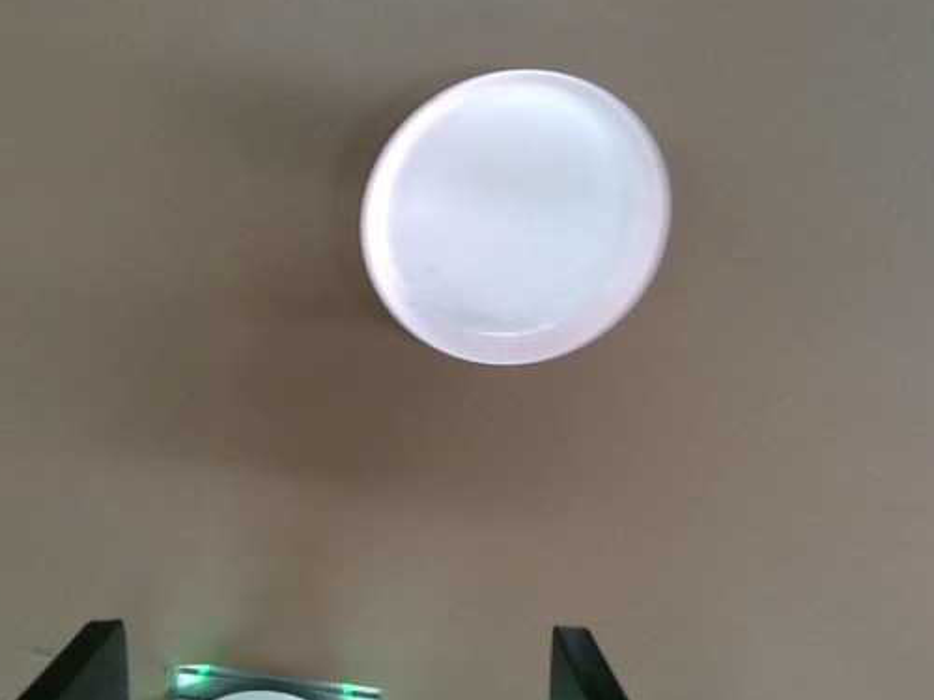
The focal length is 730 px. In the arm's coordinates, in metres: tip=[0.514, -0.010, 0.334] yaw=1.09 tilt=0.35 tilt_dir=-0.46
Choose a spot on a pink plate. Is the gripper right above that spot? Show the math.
Pink plate: pixel (514, 215)
Spot straight below the gripper: (364, 245)
Offset right in the image ≈ 0.095 m
Offset up in the image ≈ 0.013 m
Image right, in the arm's axes = (cos(yaw), sin(yaw)) = (cos(1.09), sin(1.09)) = (0.462, 0.887)
Image up, in the arm's axes = (-sin(yaw), cos(yaw)) = (-0.887, 0.462)
Move = offset right · image right + offset up · image up = 0.095 · (0.462, 0.887) + 0.013 · (-0.887, 0.462) = (0.032, 0.090) m
Target = tip + move = (0.514, -0.010) + (0.032, 0.090) = (0.546, 0.080) m
Length of the move = √(0.032² + 0.090²) = 0.096 m
Lined up (within 0.02 m)? 0.096 ≥ 0.02, so no
